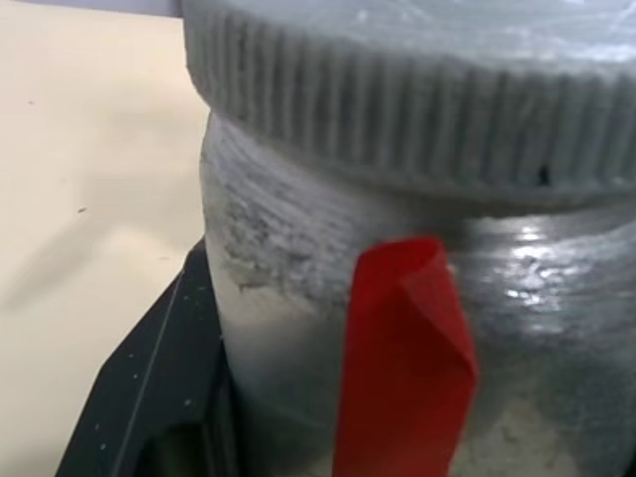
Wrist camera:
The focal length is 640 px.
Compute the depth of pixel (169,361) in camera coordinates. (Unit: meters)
0.065

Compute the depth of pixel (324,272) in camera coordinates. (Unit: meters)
0.056

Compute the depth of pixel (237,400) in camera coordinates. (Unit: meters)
0.065

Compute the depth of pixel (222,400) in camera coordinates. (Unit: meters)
0.063

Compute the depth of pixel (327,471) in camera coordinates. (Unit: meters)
0.061

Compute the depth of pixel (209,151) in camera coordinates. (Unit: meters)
0.060

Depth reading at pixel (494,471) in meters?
0.058

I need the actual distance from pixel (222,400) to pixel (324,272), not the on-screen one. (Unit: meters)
0.017

